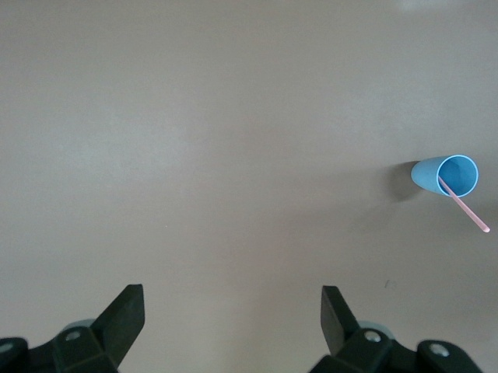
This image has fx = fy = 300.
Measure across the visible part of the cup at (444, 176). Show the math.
Physical size ≈ 12.1 cm
Edge pixels: (411, 176), (478, 176)
Size in pixels = 478 - 411 = 67 px
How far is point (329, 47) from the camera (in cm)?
60.7
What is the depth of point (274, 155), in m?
0.625
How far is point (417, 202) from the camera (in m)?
0.649
